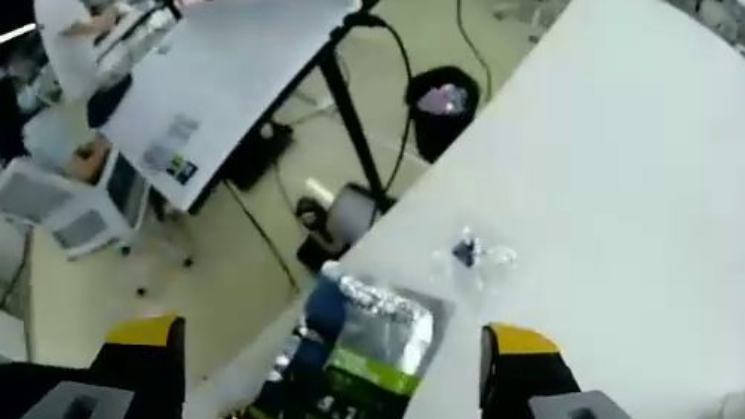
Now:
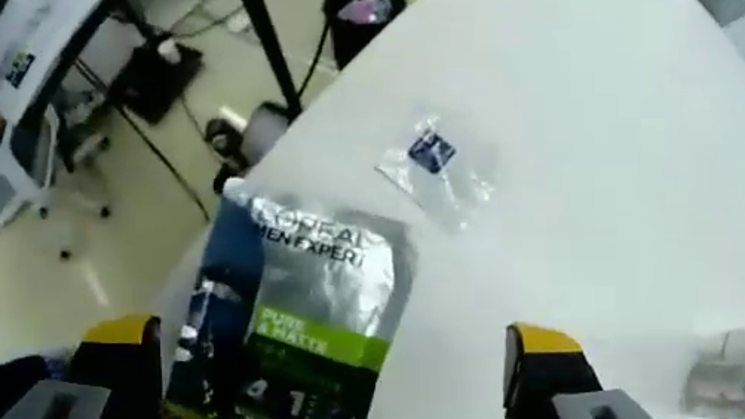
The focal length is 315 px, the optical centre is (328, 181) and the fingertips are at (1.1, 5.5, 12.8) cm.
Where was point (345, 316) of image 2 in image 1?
[394, 359]
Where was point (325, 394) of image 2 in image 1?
[371, 411]
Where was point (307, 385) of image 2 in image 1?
[360, 404]
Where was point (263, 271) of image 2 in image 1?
[343, 325]
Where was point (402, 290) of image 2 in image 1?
[434, 346]
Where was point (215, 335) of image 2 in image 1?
[302, 364]
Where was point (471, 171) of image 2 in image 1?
[495, 266]
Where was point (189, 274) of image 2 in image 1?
[287, 325]
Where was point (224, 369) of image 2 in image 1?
[304, 388]
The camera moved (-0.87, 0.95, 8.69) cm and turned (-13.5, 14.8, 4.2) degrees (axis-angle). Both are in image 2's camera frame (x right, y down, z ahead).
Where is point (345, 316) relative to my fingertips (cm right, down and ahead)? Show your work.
In image 1: (394, 359)
Lens distortion: too large to triangulate
Depth by eye ≈ 15.2 cm
Right of the camera ≈ 0.9 cm
Down from the camera ≈ 7.0 cm
Offset = (right, down, depth) − fingertips = (0.9, 7.0, 15.2) − (1.1, 5.5, 12.8) = (-0.2, 1.5, 2.4) cm
Would closing now pinch that exact spot? no
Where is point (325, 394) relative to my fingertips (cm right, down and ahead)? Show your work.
In image 1: (371, 411)
Lens distortion: too large to triangulate
Depth by eye ≈ 13.8 cm
Right of the camera ≈ -0.1 cm
Down from the camera ≈ 11.2 cm
Offset = (right, down, depth) − fingertips = (-0.1, 11.2, 13.8) − (1.1, 5.5, 12.8) = (-1.2, 5.7, 1.0) cm
Would closing now pinch that exact spot? no
